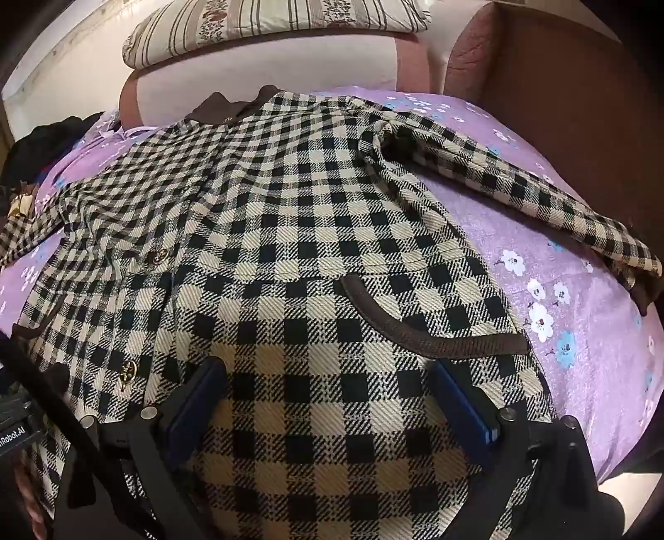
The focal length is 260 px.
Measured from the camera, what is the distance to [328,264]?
156mm

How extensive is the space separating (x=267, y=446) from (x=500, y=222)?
0.237 metres

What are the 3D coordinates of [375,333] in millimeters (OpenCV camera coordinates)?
(24, 24, 125)

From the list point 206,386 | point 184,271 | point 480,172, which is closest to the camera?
point 206,386

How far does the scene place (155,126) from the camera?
0.436 metres

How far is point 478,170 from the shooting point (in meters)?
0.176

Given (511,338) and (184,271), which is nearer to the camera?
(511,338)

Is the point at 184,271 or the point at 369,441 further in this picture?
the point at 184,271

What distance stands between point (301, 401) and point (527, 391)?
115mm

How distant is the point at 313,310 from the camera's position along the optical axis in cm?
13.6

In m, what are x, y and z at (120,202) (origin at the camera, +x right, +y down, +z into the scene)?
(-0.253, -0.101, 0.222)

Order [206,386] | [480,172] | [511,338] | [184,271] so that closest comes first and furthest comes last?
[206,386] < [511,338] < [184,271] < [480,172]

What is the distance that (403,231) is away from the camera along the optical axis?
17.1 centimetres

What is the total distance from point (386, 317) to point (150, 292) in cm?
15.0

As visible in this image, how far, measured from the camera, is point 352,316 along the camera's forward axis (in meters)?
0.132

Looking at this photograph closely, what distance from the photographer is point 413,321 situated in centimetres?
12.8

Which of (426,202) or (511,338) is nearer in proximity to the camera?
(511,338)

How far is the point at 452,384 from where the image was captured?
0.084m

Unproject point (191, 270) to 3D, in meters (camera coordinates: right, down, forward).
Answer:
(-0.090, -0.010, 0.152)

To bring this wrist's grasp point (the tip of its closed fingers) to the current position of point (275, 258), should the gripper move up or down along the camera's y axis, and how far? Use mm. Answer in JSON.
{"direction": "up", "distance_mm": 54}

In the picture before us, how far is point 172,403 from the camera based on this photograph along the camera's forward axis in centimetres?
7.2

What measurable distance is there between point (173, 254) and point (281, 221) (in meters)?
0.086

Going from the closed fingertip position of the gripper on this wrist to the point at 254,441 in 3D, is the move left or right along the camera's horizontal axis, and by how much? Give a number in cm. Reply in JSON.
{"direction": "left", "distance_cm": 3.4}

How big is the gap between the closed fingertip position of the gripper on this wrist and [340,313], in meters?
0.023

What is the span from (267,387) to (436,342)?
8.6cm

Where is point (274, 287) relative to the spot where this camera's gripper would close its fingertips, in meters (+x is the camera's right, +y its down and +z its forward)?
(-0.032, -0.035, 0.017)

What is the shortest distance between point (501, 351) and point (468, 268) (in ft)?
0.187
